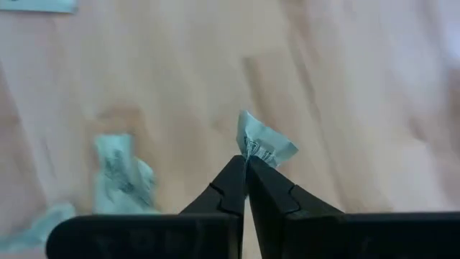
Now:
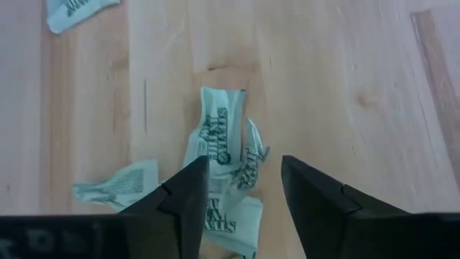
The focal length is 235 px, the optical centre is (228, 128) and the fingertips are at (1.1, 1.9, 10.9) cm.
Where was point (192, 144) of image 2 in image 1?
[100, 183]
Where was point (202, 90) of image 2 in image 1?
[96, 137]
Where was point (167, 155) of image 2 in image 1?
[79, 196]
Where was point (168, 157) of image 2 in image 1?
[80, 198]
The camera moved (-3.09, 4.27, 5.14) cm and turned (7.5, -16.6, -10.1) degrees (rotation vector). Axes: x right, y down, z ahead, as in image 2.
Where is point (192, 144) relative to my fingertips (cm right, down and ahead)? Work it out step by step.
Same point in image 1: (100, 183)
Lens distortion: small
Corrected for the turn = (100, 183) rotated by (-7.5, 16.6, 10.1) degrees = (166, 192)
Shift in y = 192 - 144 = 48 px
Pixels from centre = 192 - 128 = 64 px
Depth = (focal length * move down - pixels from centre * move ahead) / shift = (235 * 4.27 - 64 * 5.14) / 48 = (1003.45 - 328.96) / 48 = 674.49 / 48 = 14.1 cm
Right of the camera = (x - centre x) * depth / focal length = (192 - 228) * 14.1 / 235 = -2.2 cm
Down from the camera = (y - centre y) * depth / focal length = (144 - 128) * 14.1 / 235 = 1.0 cm
From the fingertips = (right, down, depth) - fingertips = (-2.2, 1.0, 14.1) - (1.1, 1.9, 10.9) = (-3.3, -0.9, 3.2) cm
Is that point where the fingertips would close? no
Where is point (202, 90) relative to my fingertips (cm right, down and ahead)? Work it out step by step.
Same point in image 1: (96, 137)
Lens distortion: small
Corrected for the turn = (96, 137) rotated by (-7.5, 16.6, 10.1) degrees = (172, 150)
Shift in y = 150 - 90 = 60 px
Pixels from centre = 150 - 128 = 22 px
Depth = (focal length * move down - pixels from centre * move ahead) / shift = (235 * 4.27 - 22 * 5.14) / 60 = (1003.45 - 113.08) / 60 = 890.37 / 60 = 14.8 cm
Right of the camera = (x - centre x) * depth / focal length = (202 - 228) * 14.8 / 235 = -1.6 cm
Down from the camera = (y - centre y) * depth / focal length = (90 - 128) * 14.8 / 235 = -2.4 cm
From the fingertips = (right, down, depth) - fingertips = (-1.6, -2.4, 14.8) - (1.1, 1.9, 10.9) = (-2.7, -4.3, 3.9) cm
Is that point where the fingertips would close? no
